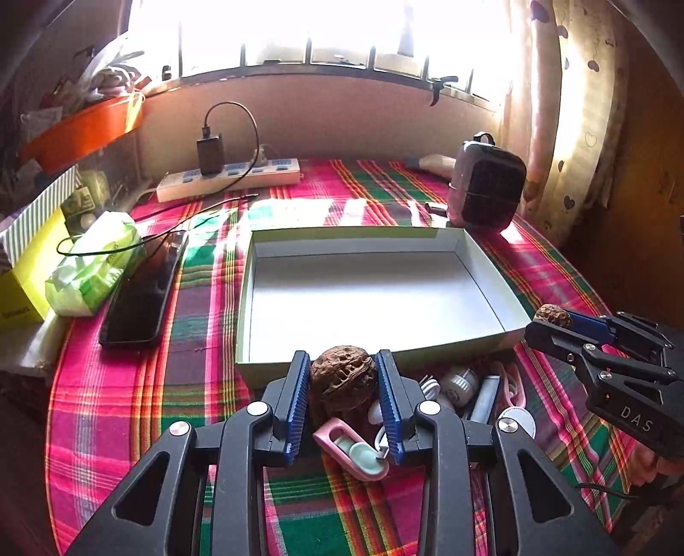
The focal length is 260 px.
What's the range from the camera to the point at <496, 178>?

Seen from the camera, the point at <496, 178> lies at a depth of 29.1 centimeters.

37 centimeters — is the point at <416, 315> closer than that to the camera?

yep

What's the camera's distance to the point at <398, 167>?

The camera is separated from the point at <398, 167> by 53.3 centimeters.

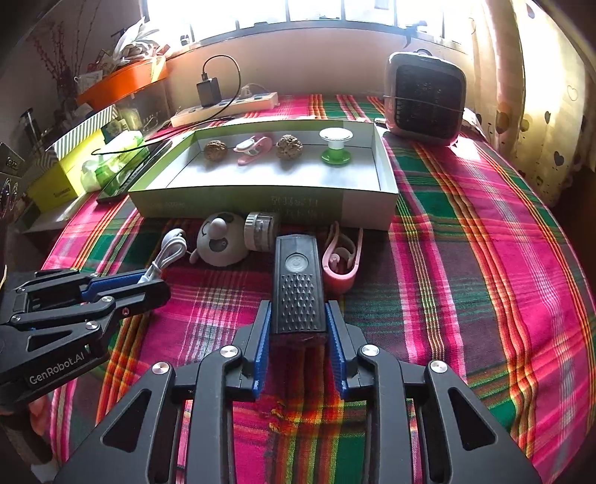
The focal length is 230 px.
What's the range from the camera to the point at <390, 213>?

Seen from the camera, the point at <390, 213> lies at a depth of 14.9 centimeters.

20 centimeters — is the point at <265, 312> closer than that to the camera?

yep

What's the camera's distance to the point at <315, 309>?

The camera is separated from the point at <315, 309> by 10.9 centimeters.

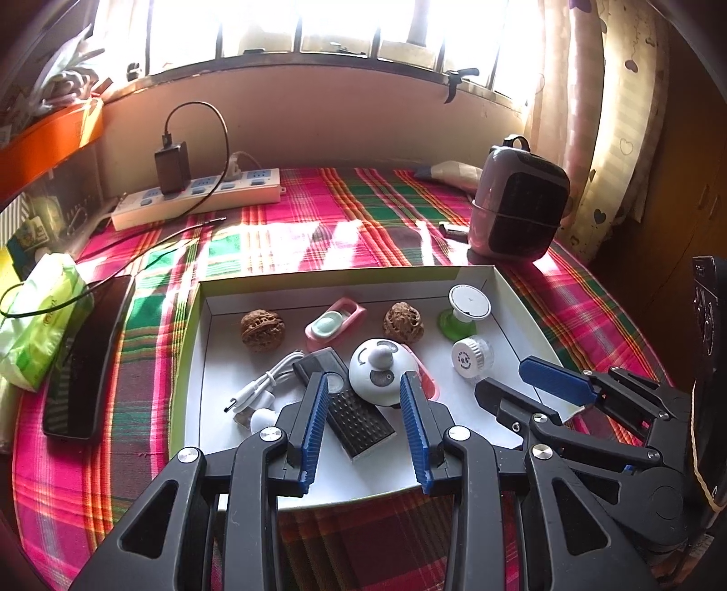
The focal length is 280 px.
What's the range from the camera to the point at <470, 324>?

Seen from the camera, the point at <470, 324> lies at a depth of 20.7 centimeters.

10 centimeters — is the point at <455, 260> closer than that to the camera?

nope

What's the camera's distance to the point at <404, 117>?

The camera is separated from the point at <404, 117> by 44.4 centimeters.

